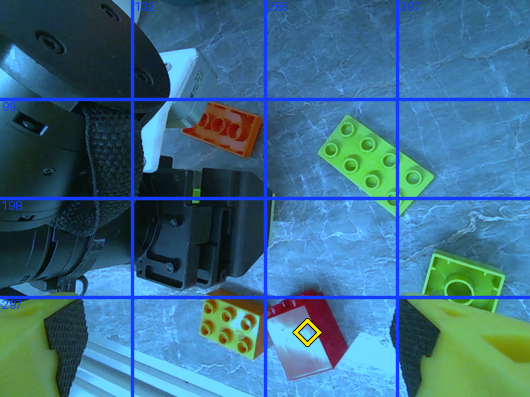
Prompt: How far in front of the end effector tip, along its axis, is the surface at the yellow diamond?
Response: 8.2 centimetres

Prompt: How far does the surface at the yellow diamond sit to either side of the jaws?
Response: right by 4.1 centimetres

